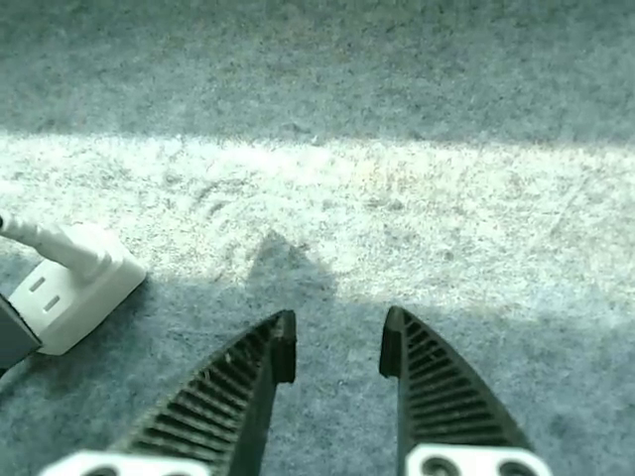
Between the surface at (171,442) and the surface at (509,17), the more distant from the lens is the surface at (509,17).
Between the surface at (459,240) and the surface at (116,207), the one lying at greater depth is the surface at (116,207).
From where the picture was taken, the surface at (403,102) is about 21.3 centimeters away.
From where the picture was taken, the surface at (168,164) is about 21.9 centimeters away.
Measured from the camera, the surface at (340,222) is 19.2 centimeters away.
